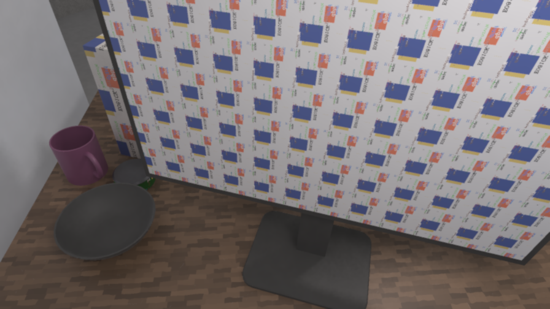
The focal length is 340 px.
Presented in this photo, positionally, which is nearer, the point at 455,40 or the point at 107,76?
the point at 455,40

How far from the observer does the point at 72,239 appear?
2.051 ft

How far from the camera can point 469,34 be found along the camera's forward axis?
318 mm

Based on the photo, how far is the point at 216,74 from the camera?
42.2 cm

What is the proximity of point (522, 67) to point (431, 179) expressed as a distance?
16.6 cm

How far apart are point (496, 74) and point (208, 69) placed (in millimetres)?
313

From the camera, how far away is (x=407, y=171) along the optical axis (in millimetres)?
441

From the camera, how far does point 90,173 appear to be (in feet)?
2.426

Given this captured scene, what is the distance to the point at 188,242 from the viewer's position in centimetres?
65.3

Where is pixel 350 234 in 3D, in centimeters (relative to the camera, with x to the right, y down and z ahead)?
(14.8, 15.7, 66.9)

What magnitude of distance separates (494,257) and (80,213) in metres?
0.721

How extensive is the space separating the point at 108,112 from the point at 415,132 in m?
0.635

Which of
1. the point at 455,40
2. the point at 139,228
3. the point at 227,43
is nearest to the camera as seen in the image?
the point at 455,40

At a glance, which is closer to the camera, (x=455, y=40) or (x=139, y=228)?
(x=455, y=40)

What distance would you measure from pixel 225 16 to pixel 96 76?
44.0cm

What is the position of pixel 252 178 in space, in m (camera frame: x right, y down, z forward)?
(-0.035, 0.037, 0.527)

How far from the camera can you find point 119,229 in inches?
26.14

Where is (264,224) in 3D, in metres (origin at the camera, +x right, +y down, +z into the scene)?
(-0.020, 0.139, 0.680)

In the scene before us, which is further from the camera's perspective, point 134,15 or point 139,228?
point 139,228

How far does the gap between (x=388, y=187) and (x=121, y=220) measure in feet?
1.698

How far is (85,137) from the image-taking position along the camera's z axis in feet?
2.514

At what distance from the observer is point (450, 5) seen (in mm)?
307

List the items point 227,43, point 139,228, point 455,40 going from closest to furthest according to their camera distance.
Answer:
point 455,40 < point 227,43 < point 139,228
